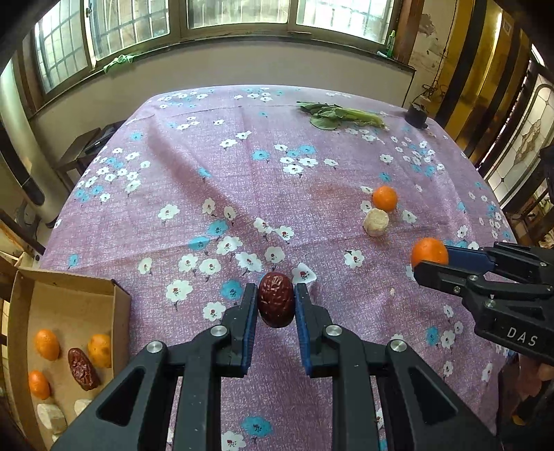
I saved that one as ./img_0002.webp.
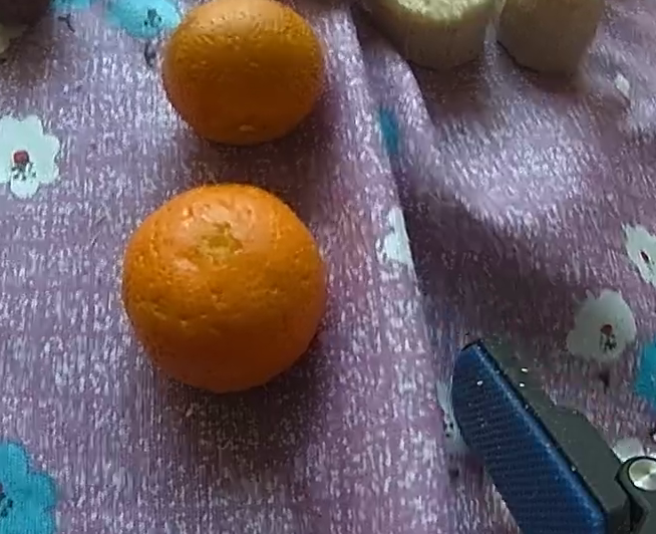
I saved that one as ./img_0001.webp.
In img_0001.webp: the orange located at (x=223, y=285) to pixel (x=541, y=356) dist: 7.5 centimetres.
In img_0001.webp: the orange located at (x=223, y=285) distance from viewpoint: 9.1 centimetres.
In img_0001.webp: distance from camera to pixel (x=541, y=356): 12.8 centimetres.
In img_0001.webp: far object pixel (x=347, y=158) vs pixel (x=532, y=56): Pixel (x=532, y=56).
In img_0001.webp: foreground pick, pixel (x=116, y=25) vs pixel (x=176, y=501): Pixel (x=176, y=501).
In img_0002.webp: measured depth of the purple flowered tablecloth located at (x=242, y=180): 27.0 centimetres.
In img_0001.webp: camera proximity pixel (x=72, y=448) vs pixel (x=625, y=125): Pixel (x=72, y=448).
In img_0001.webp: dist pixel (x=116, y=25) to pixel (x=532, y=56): 11.1 centimetres.
